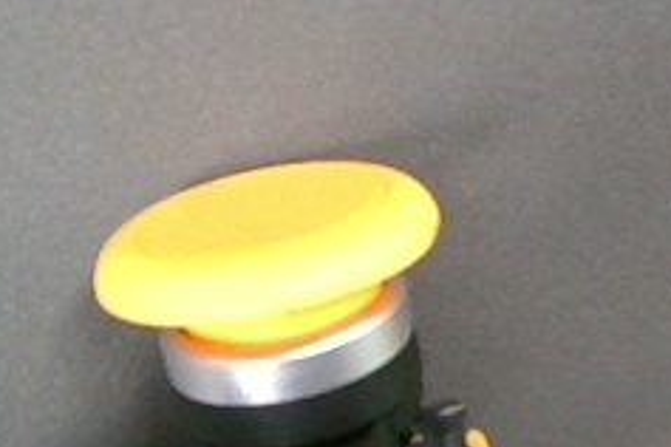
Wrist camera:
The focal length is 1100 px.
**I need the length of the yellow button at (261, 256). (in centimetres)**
Probably 3.8 cm.

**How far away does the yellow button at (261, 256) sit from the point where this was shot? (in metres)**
0.114 m.

